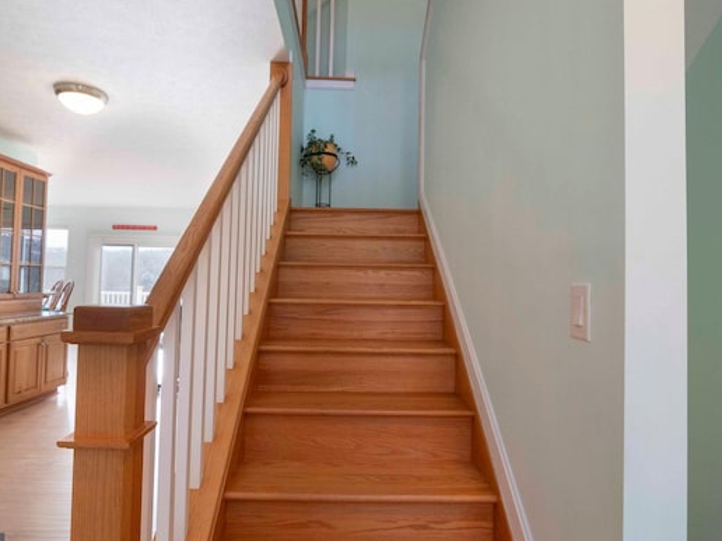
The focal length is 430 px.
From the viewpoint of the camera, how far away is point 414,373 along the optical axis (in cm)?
192

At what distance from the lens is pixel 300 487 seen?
1.39m

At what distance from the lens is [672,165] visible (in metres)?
0.81

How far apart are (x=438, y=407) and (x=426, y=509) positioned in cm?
39

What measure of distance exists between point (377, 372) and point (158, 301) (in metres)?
1.23

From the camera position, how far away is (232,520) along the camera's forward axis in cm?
134

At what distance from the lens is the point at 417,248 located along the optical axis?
8.98 ft

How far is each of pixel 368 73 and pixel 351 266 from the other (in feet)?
8.08

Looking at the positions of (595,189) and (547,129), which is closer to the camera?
(595,189)

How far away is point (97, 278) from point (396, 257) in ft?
23.8

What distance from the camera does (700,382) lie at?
59.5 inches

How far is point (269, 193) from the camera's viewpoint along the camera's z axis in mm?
2385

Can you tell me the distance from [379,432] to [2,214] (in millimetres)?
4085

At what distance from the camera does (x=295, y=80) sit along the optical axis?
3041 millimetres

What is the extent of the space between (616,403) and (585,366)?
0.38ft

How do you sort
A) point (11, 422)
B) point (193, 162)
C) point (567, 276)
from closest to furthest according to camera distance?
point (567, 276)
point (11, 422)
point (193, 162)

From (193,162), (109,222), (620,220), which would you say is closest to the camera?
(620,220)

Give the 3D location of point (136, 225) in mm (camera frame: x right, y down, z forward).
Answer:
(-4197, -838, 7877)

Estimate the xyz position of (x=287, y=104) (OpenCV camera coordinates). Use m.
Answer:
(-0.48, -1.08, 2.74)

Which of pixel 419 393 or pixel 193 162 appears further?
pixel 193 162

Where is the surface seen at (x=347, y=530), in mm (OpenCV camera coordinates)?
(-43, 830, 1365)

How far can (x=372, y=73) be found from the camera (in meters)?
4.05

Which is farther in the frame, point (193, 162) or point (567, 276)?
point (193, 162)
